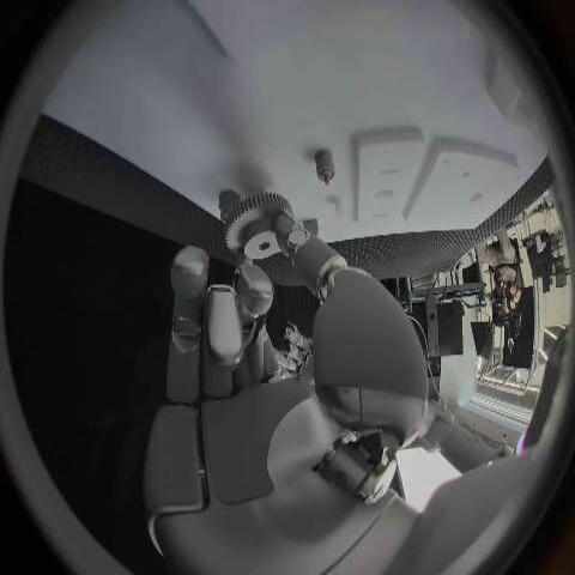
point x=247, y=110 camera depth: 0.07 meters
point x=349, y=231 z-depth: 0.22 meters
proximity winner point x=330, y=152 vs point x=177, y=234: Point x=330, y=152
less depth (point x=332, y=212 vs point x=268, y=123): Point x=268, y=123
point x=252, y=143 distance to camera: 0.10 meters
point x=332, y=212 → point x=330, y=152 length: 0.08 meters
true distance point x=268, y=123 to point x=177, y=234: 0.20 meters
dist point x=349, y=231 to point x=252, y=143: 0.17 meters
